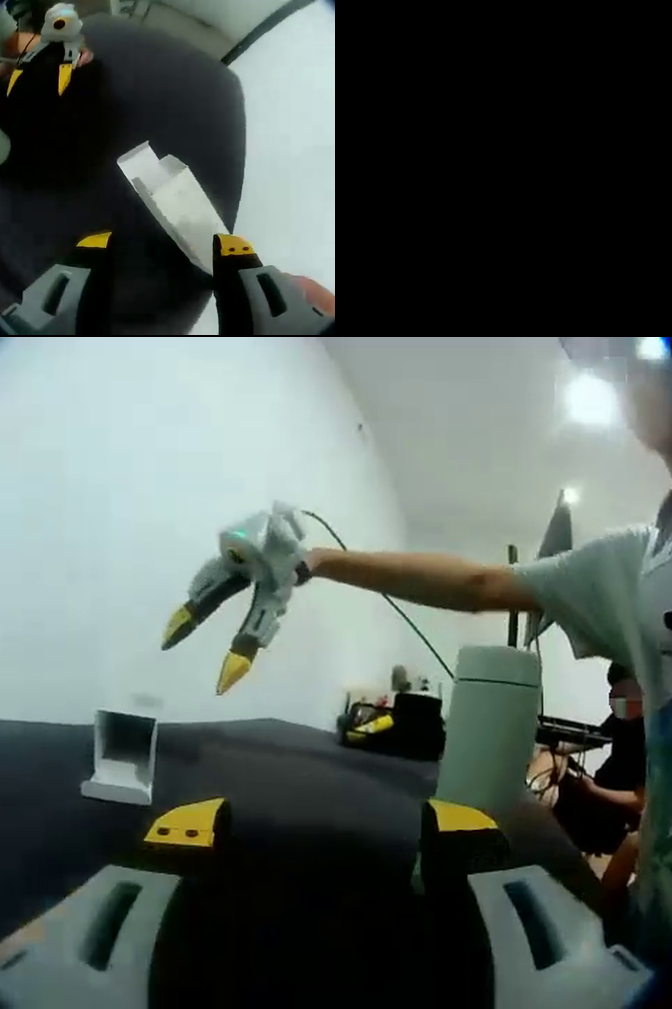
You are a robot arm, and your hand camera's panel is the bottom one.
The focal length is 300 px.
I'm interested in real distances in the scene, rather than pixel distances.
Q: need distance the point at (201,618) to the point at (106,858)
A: 27.2 cm
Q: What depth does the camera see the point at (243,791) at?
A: 29.1 cm
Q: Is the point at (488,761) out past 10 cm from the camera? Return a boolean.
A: true
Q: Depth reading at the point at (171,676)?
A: 53.4 cm
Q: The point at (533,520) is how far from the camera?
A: 179.2 cm
